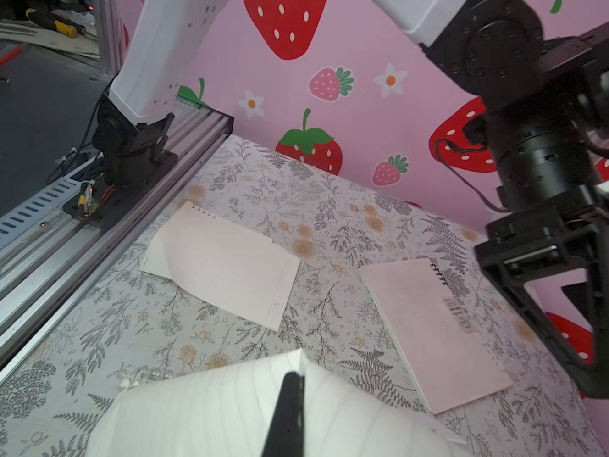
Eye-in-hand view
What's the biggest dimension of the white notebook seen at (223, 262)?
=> 21.5 centimeters
